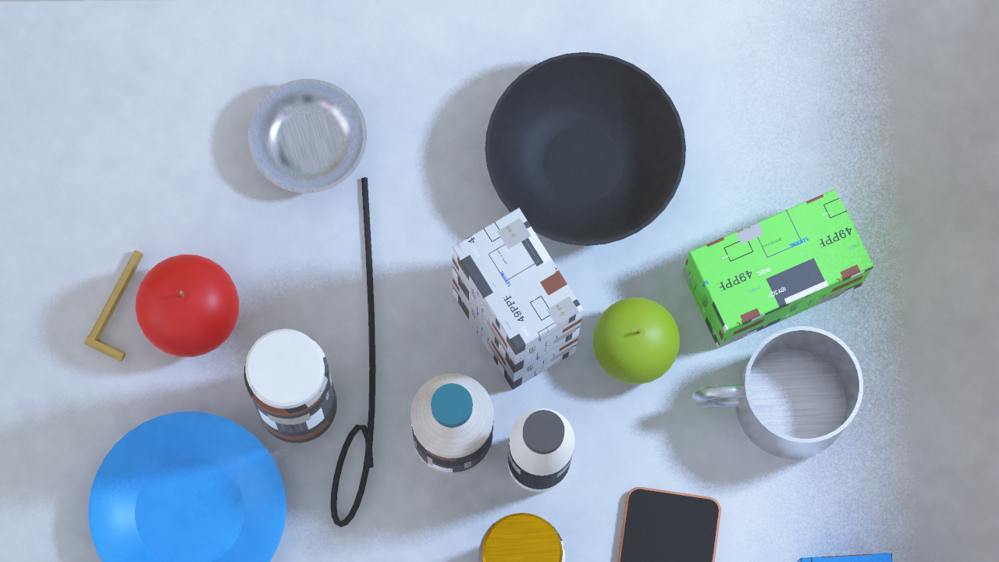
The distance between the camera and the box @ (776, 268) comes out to 2.0 m.
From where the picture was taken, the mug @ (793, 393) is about 2.0 m away.
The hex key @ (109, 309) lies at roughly 2.0 m from the camera.
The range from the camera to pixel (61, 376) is 2.0 m.
